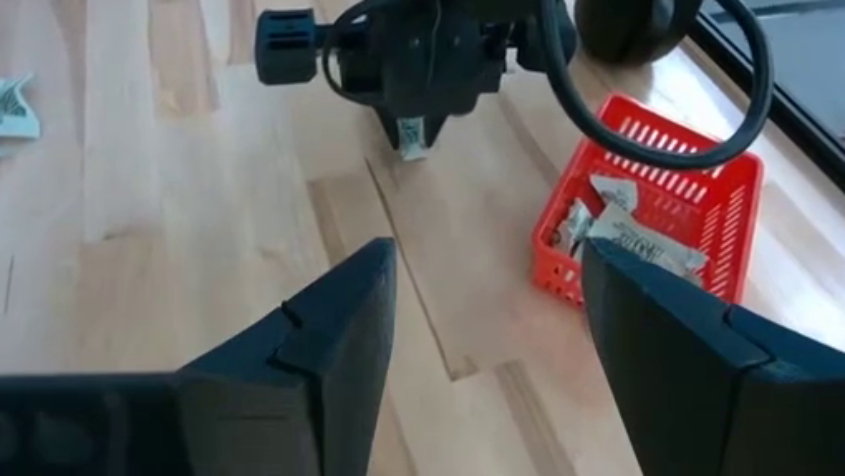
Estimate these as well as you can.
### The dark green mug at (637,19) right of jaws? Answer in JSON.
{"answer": true}

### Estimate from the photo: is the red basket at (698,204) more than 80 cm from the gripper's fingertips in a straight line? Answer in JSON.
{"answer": false}

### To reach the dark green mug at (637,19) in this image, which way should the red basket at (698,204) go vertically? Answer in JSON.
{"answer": "up"}

